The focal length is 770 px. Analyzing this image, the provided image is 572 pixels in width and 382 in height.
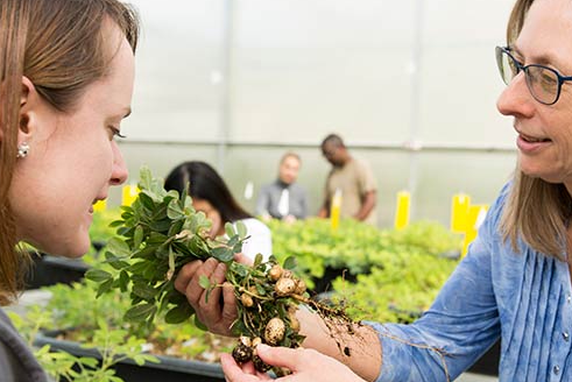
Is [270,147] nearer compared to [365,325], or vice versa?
[365,325]

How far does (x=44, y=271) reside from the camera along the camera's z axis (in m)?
4.18

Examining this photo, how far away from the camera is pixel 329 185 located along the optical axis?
721 cm

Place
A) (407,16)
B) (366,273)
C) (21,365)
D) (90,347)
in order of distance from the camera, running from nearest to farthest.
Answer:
(21,365) → (90,347) → (366,273) → (407,16)

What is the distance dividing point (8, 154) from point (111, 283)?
57 centimetres

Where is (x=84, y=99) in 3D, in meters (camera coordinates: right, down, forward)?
(-0.25, -0.11, 0.97)

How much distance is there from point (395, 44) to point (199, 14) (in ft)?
9.21

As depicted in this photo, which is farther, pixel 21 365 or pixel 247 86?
pixel 247 86

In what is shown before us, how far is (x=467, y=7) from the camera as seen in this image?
7816 mm

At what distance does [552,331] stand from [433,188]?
21.9 feet

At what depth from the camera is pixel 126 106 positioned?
3.45ft

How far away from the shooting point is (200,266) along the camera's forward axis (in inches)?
52.5

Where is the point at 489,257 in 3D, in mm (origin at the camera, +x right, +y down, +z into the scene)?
(402, 132, 1476)

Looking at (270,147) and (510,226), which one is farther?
(270,147)

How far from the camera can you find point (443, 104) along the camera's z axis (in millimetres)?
7896

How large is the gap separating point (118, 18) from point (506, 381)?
91 cm

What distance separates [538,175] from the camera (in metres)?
1.27

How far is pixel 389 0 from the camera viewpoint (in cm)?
836

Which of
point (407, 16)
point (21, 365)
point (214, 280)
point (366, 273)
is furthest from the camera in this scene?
point (407, 16)

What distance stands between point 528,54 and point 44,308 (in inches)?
72.6

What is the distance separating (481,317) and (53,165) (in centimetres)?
90

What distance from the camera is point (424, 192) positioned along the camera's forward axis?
26.2 ft

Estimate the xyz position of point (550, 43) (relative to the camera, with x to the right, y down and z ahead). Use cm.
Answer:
(42, -24, 120)
